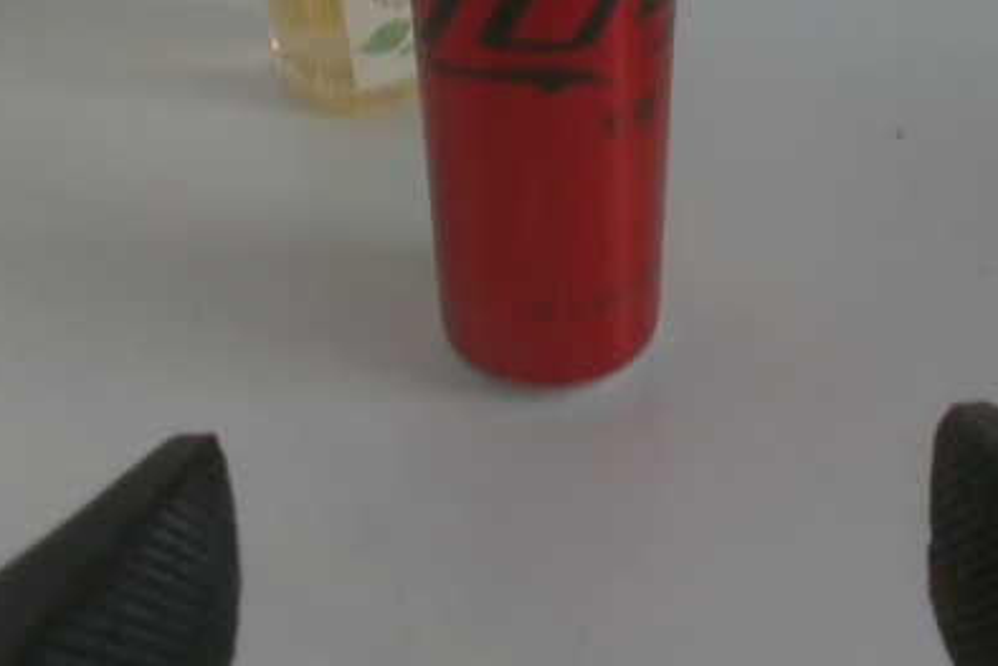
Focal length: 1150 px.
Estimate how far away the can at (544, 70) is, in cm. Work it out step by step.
True size ≈ 5.2 cm
Edges: (419, 70), (669, 70)
Apparent size = 669 − 419 = 250 px
Distance from the camera = focal length × true size / apparent size = 1150 × 5.2 / 250 = 23.9 cm
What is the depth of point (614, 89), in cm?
22.7
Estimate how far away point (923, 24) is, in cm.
44.2
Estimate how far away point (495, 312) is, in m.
0.262
